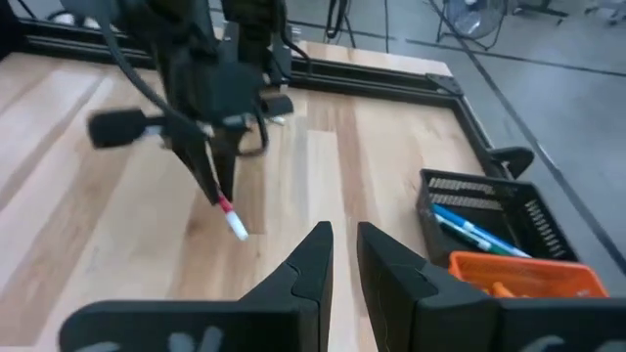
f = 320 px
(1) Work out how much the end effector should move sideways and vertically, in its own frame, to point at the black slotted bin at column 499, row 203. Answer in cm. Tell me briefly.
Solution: Move the gripper 23.1 cm right and 12.1 cm down.
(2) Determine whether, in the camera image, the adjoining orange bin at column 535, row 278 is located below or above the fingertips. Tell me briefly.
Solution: In the camera image, the adjoining orange bin at column 535, row 278 is below the fingertips.
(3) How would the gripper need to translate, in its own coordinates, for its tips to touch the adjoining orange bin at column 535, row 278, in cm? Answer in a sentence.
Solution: Relative to the gripper's fingertips, the adjoining orange bin at column 535, row 278 is positioned 21.8 cm right, 15.5 cm down and 17.1 cm forward.
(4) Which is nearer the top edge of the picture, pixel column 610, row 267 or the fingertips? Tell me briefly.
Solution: The fingertips are closer to the top edge than pixel column 610, row 267.
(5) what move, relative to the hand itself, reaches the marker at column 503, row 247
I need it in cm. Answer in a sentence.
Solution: The TCP reaches the marker at column 503, row 247 after a tool-frame translation of 20.9 cm right, 15.0 cm down and 21.9 cm forward.
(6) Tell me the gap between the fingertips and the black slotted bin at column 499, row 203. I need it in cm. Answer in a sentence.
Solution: The straight-line distance between the gripper tips and the black slotted bin at column 499, row 203 is 38.1 cm.
